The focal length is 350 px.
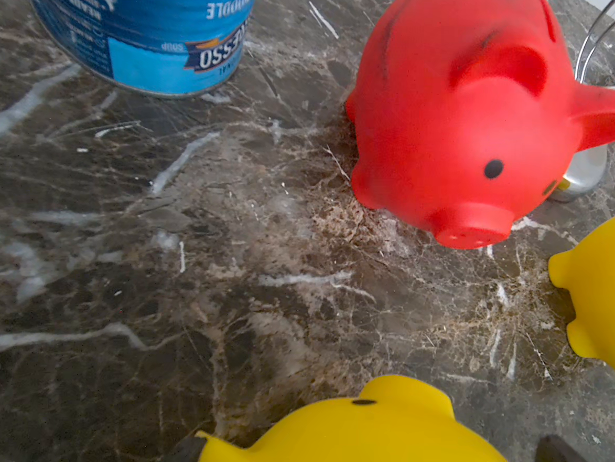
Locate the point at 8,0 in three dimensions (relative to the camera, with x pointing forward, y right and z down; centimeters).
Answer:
(17.0, -11.6, -8.5)

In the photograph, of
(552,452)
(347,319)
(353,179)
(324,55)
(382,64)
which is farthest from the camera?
(324,55)

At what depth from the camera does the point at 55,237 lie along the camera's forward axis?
146 mm

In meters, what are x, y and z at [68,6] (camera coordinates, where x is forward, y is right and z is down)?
(0.145, -0.081, -0.073)

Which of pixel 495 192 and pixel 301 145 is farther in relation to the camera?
pixel 301 145

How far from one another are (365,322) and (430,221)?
59mm

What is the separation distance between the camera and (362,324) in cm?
17.5

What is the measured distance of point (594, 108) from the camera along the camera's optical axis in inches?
4.77

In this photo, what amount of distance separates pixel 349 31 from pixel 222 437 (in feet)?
0.755

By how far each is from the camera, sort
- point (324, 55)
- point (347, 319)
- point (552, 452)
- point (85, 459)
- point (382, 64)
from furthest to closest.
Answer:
point (324, 55) > point (347, 319) > point (382, 64) > point (85, 459) > point (552, 452)

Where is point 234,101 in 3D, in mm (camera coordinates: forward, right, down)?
(192, -35, -60)

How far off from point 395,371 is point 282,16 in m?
0.201

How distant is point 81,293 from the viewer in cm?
14.2

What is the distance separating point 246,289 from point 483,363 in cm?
14.4

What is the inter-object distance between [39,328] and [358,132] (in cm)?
14.7

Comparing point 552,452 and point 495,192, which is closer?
point 552,452

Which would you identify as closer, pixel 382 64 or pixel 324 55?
pixel 382 64

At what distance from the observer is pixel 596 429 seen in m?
0.209

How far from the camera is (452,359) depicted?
0.186 meters

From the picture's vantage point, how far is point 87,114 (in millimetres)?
165

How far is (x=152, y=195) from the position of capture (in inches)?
6.40

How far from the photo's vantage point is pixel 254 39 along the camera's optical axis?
20.9cm

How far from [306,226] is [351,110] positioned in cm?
7.6
